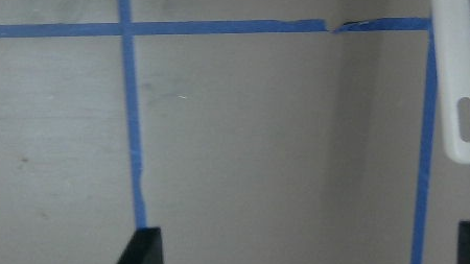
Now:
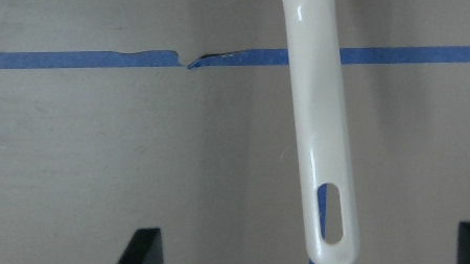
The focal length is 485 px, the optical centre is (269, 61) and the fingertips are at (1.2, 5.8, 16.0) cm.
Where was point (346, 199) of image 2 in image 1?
out of view
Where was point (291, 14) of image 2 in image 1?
out of view
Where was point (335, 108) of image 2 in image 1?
[468, 46]
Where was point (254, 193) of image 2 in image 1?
[375, 133]
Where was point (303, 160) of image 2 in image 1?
[444, 83]
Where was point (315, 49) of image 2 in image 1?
[454, 4]
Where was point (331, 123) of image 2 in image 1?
[467, 57]
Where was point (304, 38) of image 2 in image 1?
out of view
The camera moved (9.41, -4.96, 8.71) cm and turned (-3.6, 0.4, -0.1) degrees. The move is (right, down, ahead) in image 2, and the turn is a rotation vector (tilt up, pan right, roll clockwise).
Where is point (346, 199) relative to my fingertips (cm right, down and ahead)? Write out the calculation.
In image 1: out of view, so can't triangulate
Depth by eye ≈ 22.1 cm
Right of the camera = (x − centre x) × depth / focal length = (346 − 269) × 22.1 / 485 = 3.5 cm
Down from the camera = (y − centre y) × depth / focal length = (199 − 61) × 22.1 / 485 = 6.3 cm
Offset = (right, down, depth) − fingertips = (3.5, 6.3, 22.1) − (1.2, 5.8, 16.0) = (2.3, 0.5, 6.1) cm
Between the fingers? no
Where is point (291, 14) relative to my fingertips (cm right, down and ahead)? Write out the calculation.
In image 1: out of view, so can't triangulate
Depth by eye ≈ 21.9 cm
Right of the camera = (x − centre x) × depth / focal length = (291 − 269) × 21.9 / 485 = 1.0 cm
Down from the camera = (y − centre y) × depth / focal length = (14 − 61) × 21.9 / 485 = -2.1 cm
Offset = (right, down, depth) − fingertips = (1.0, -2.1, 21.9) − (1.2, 5.8, 16.0) = (-0.2, -7.9, 5.9) cm
Between the fingers? no
